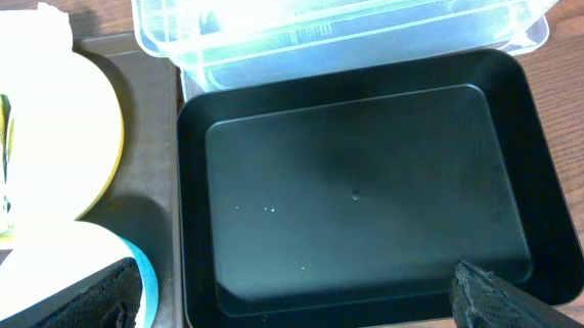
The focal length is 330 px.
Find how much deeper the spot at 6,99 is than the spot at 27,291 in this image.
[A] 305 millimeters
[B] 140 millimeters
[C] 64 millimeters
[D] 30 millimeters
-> C
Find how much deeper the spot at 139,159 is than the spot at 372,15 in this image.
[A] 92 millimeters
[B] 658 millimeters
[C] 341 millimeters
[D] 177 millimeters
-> A
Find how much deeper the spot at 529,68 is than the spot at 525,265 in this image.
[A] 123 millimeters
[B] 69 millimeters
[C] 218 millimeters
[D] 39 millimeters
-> D
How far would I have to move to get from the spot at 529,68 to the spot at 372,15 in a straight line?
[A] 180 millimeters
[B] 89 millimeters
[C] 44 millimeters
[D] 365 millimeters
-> A
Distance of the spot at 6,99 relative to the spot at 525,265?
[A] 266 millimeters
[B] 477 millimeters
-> B
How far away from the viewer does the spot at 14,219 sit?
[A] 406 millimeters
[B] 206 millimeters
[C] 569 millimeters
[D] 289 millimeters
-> D
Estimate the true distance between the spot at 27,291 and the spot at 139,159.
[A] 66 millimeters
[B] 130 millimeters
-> B
